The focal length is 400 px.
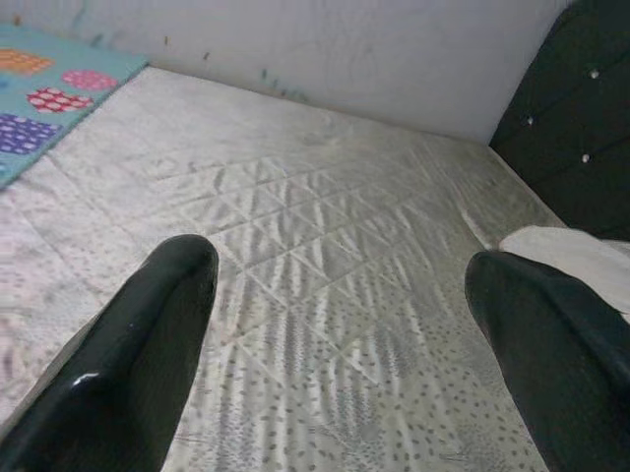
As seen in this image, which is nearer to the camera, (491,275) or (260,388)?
(491,275)

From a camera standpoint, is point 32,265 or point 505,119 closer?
point 32,265

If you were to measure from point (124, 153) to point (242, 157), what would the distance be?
0.24m

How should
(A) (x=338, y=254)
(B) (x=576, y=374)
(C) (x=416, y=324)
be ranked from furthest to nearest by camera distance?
1. (A) (x=338, y=254)
2. (C) (x=416, y=324)
3. (B) (x=576, y=374)

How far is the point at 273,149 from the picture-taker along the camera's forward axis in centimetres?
96.4

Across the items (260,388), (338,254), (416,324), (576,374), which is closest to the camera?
(576,374)

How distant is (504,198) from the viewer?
1.10 m

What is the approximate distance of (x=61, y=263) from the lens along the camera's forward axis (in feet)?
1.76

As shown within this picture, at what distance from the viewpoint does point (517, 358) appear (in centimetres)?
8.1

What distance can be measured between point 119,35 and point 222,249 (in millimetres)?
914

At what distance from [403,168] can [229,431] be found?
0.83 metres

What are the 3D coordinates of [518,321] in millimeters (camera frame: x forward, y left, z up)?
(80, -40, -17)

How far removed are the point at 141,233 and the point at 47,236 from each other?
0.404 feet

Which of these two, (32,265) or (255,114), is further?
(255,114)

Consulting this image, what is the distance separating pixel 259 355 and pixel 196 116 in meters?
0.71

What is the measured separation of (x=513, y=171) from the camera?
127.2cm

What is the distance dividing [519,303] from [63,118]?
97.8cm

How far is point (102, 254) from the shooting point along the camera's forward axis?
1.862ft

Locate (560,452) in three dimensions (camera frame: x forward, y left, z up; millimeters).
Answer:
(69, -42, -38)

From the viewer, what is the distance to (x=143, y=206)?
672 mm

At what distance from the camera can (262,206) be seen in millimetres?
763

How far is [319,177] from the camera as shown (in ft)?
3.00

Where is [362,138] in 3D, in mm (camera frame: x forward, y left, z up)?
(1180, -131, 289)
